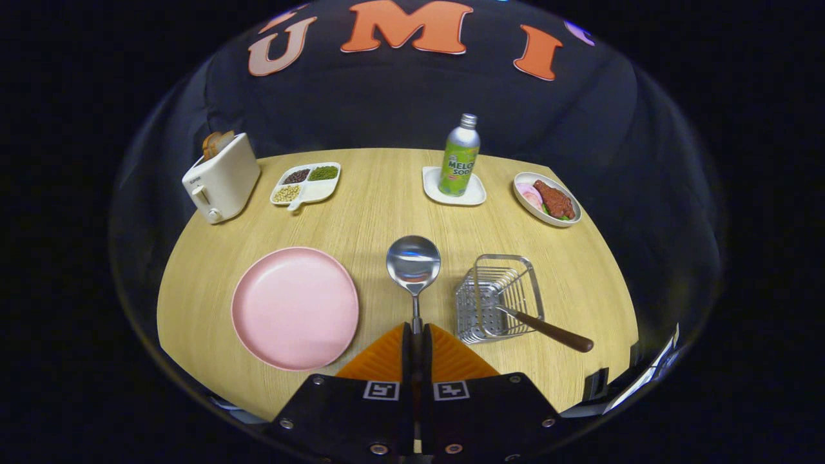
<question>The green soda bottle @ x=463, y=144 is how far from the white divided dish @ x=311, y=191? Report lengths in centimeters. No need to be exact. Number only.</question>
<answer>33</answer>
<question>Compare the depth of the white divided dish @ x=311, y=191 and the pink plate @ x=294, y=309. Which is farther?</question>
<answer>white divided dish</answer>
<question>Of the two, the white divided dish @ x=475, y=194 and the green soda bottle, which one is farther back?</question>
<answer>white divided dish</answer>
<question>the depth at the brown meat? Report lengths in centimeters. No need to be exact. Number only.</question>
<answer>41</answer>
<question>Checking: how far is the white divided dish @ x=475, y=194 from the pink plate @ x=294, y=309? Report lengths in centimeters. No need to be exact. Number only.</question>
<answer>43</answer>
